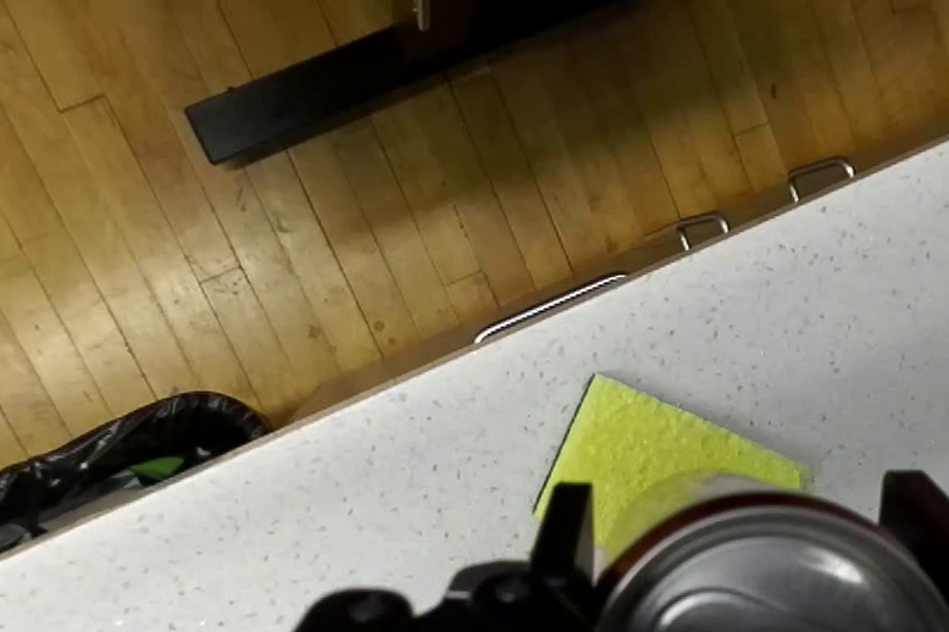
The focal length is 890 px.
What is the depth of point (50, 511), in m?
0.723
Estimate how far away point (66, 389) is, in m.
1.159
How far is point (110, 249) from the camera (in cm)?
114.1
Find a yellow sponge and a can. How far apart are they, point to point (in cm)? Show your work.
Yellow sponge: pixel (638, 441), depth ≈ 40.0 cm
Can: pixel (773, 599), depth ≈ 12.6 cm
Gap across the image ≈ 2.2 cm
Depth gap = 40.0 - 12.6 = 27.4 cm
Distance = sqrt(gap across the image^2 + depth gap^2) = sqrt(2.2^2 + 27.4^2) = 27.5 cm
